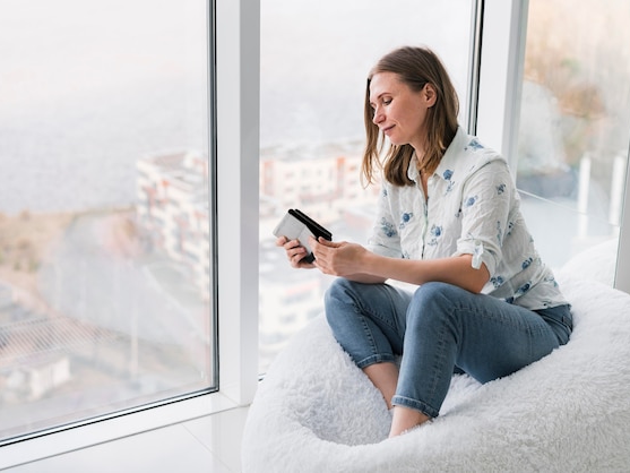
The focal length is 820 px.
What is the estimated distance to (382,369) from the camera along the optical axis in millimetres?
1698

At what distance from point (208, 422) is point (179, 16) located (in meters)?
1.02

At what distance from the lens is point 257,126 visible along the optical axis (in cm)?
203

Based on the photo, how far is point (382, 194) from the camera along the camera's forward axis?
1867 mm

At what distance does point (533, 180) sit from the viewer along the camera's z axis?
2.48 m

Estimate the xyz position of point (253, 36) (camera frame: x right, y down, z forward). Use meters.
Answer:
(-0.15, -0.48, 1.96)

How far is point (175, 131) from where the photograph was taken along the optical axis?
2.07 meters

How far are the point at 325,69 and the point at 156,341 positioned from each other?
34.9 inches

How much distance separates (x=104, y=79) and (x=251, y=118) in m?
0.36

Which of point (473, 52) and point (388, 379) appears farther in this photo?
point (473, 52)

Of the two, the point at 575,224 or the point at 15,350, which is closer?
the point at 15,350

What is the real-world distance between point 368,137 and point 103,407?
3.20ft

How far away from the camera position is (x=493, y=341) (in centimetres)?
156

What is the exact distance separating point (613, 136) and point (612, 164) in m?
0.07

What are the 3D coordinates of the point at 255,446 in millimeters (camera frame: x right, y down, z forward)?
(-113, 394, 1536)

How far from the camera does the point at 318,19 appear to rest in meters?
2.27

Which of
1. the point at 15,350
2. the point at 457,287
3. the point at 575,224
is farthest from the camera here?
the point at 575,224

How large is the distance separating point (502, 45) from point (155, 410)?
4.91 feet

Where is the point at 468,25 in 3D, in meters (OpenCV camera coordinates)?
(0.50, -0.69, 2.66)

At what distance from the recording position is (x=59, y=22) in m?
1.85

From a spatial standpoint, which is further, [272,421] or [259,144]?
[259,144]

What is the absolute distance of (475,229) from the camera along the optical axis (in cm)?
158

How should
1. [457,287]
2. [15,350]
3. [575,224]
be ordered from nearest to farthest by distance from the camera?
[457,287] → [15,350] → [575,224]
